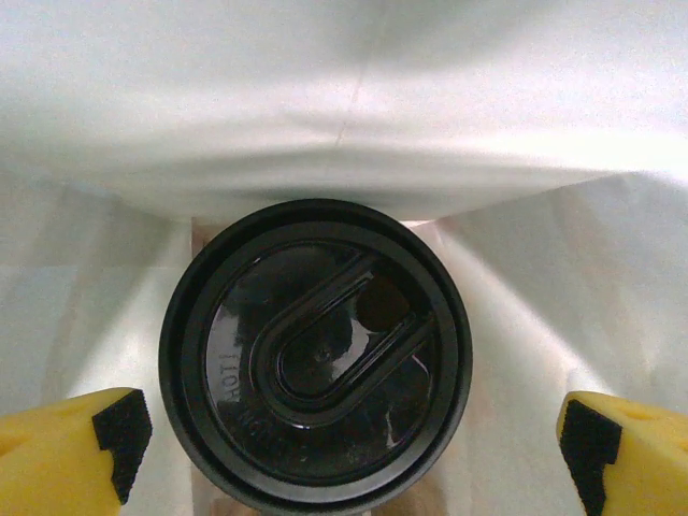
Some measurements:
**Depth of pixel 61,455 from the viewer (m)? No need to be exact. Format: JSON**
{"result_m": 0.07}

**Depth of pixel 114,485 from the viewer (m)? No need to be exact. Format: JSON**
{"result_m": 0.08}

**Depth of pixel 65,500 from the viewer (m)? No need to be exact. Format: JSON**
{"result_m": 0.07}

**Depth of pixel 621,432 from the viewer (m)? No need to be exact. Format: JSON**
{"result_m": 0.07}

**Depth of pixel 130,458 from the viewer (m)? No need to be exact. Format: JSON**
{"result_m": 0.09}

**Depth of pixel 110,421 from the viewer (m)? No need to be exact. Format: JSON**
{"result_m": 0.08}

